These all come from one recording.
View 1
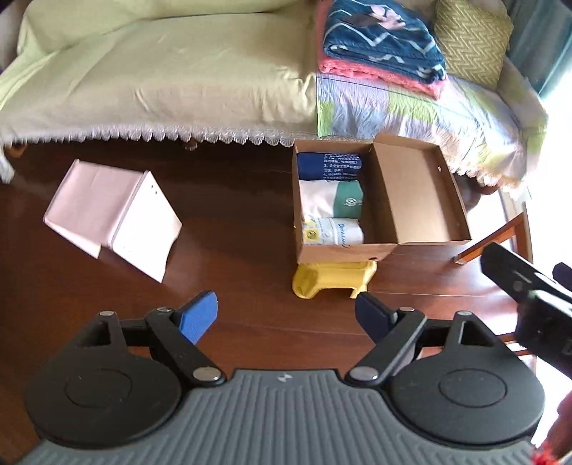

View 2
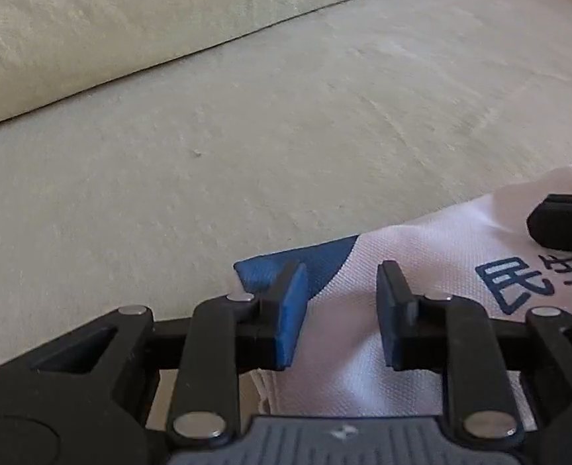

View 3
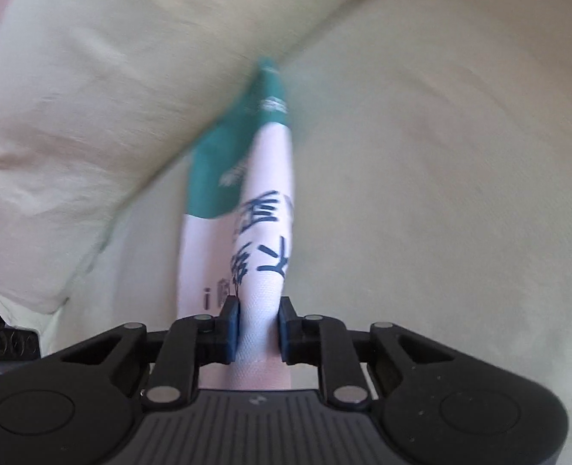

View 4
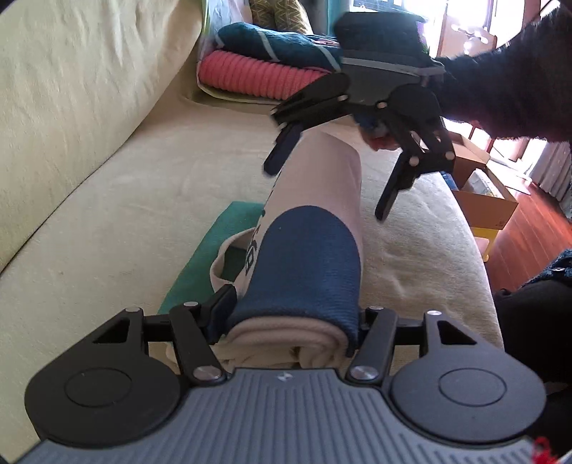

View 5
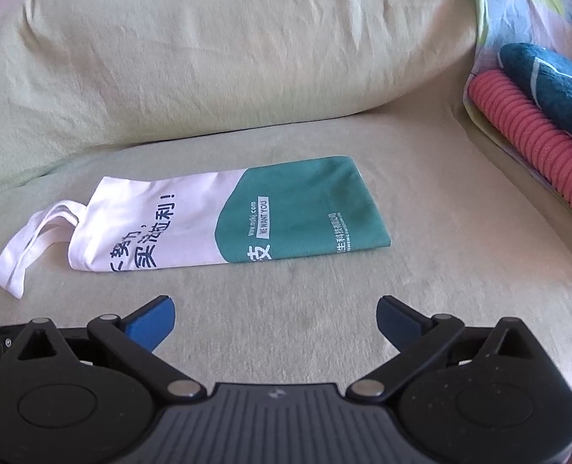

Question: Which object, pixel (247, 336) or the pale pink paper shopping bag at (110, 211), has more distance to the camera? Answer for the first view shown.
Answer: pixel (247, 336)

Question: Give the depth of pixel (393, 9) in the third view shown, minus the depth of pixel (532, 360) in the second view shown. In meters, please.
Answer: 0.194

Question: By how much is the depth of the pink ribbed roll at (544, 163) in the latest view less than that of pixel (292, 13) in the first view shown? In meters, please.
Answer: 0.395

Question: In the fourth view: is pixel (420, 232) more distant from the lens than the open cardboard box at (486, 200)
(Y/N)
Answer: N

